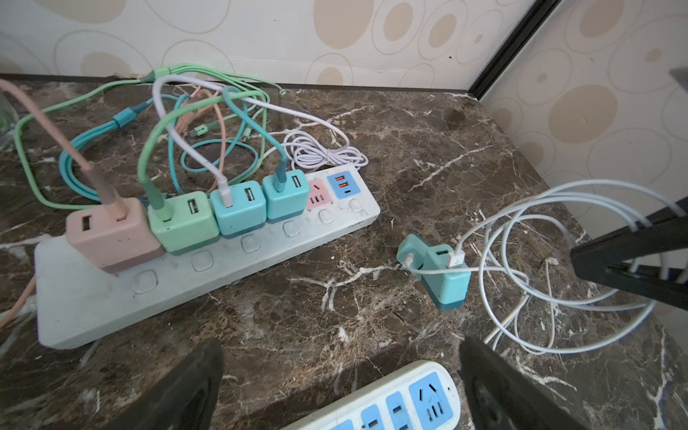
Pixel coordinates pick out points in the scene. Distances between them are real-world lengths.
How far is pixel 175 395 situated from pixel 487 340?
32.3 centimetres

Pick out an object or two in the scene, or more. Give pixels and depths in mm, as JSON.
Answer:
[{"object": "long white power strip", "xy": [208, 271], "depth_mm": 208}]

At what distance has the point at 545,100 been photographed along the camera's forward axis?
53.8 centimetres

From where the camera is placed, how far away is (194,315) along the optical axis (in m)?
0.215

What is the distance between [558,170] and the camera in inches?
21.20

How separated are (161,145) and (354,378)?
32.3 cm

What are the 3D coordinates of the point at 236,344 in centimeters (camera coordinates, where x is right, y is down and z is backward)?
(-9.3, 10.8, -21.3)

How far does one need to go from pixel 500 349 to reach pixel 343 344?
0.197m

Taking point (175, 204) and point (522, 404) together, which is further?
point (175, 204)

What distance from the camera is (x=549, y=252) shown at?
399mm

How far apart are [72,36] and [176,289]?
34.0 cm

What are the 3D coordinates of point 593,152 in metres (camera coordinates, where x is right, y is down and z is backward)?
(0.509, -0.118, -0.484)

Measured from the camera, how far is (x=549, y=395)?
0.278 m

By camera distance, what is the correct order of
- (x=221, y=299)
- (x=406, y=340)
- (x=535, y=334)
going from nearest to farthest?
1. (x=221, y=299)
2. (x=406, y=340)
3. (x=535, y=334)

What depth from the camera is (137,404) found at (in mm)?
63

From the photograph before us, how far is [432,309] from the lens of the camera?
0.940 ft

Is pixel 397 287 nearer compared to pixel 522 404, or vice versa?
pixel 522 404

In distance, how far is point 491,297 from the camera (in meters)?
0.320
